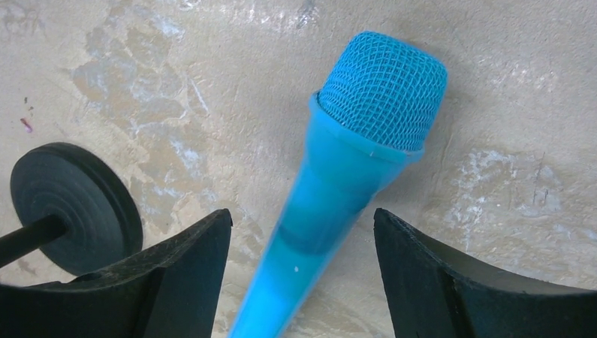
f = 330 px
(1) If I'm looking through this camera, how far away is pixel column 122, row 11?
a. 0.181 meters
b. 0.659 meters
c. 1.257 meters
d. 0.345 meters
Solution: a
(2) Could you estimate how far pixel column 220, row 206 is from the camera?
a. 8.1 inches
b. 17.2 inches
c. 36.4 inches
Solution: a
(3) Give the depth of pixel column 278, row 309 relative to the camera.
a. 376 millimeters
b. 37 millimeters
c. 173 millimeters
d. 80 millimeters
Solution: c
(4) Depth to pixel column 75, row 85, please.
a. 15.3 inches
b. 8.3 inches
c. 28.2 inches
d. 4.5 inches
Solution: b
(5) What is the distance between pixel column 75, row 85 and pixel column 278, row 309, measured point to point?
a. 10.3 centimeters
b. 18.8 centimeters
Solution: b
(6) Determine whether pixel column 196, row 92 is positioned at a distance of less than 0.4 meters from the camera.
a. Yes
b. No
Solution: a
